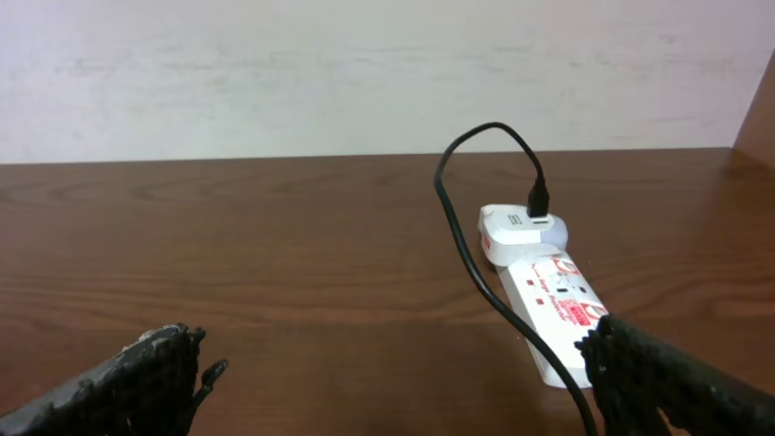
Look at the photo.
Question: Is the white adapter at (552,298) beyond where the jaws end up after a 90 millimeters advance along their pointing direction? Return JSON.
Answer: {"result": true}

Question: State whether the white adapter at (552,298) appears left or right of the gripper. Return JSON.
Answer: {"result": "right"}

